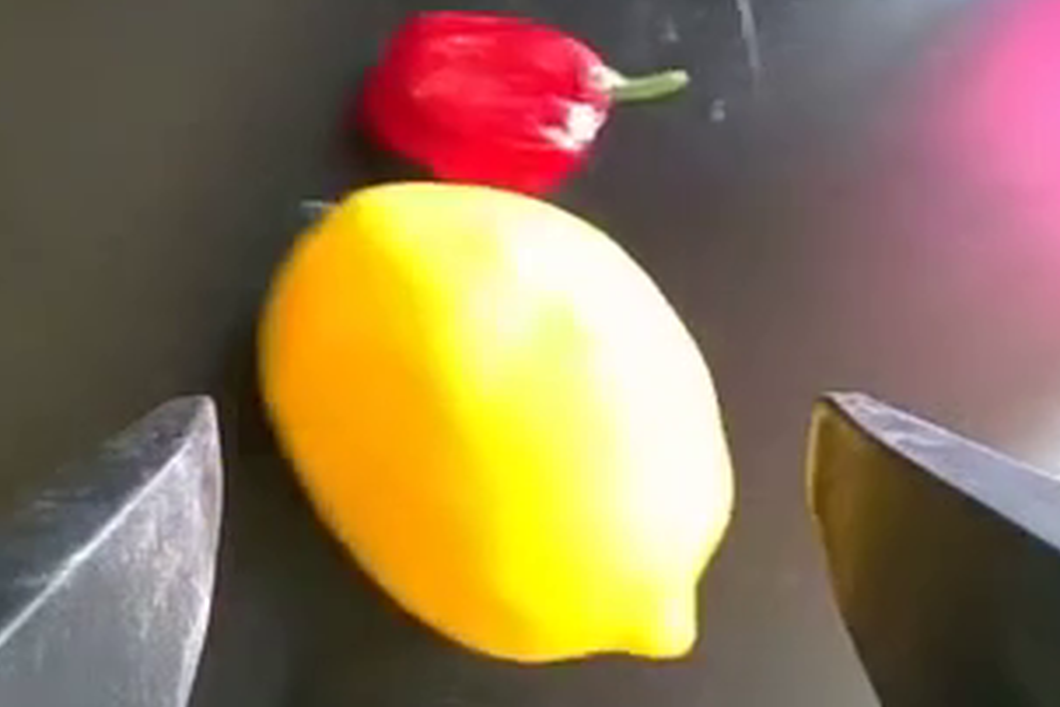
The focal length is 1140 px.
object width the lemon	0.059 meters
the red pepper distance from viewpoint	0.177 meters
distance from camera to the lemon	0.134 meters
